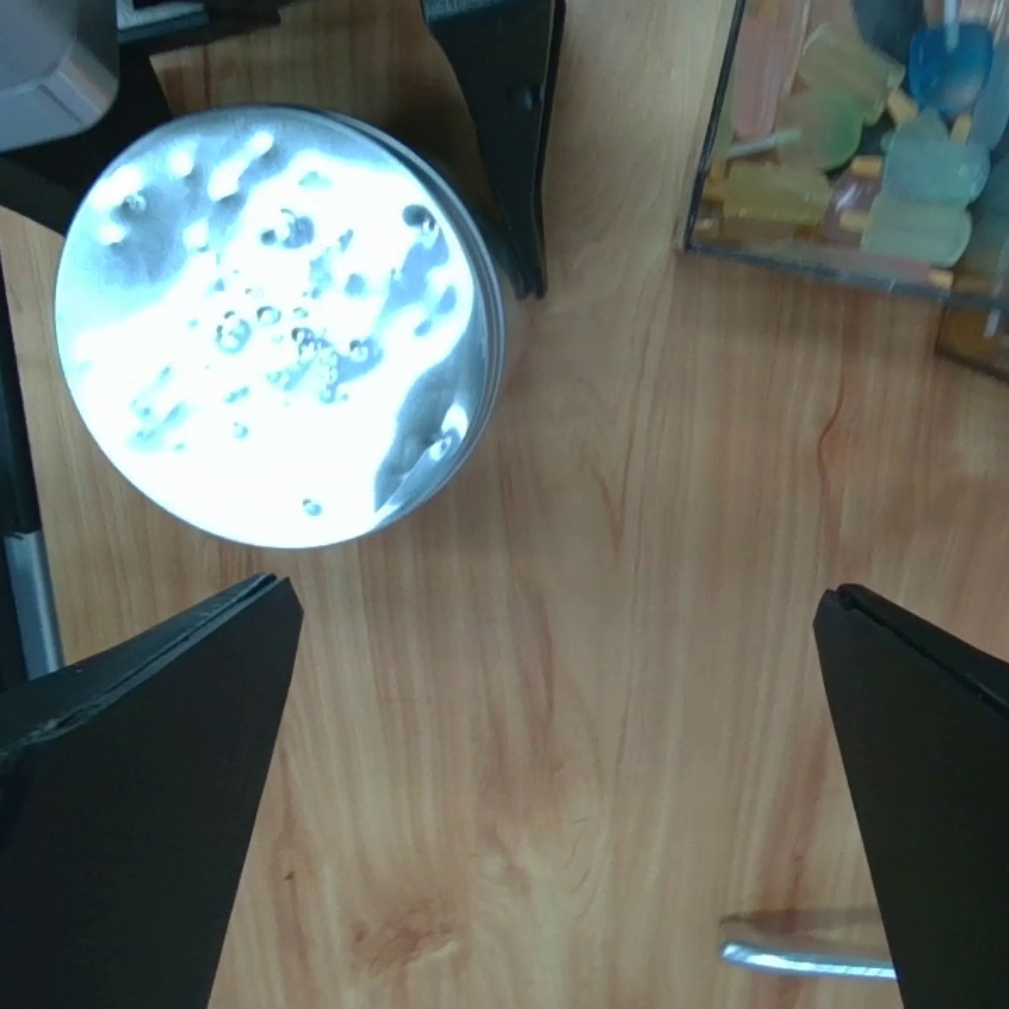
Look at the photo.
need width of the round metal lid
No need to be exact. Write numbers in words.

Nine centimetres.

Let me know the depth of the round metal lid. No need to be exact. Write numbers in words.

Seventeen centimetres.

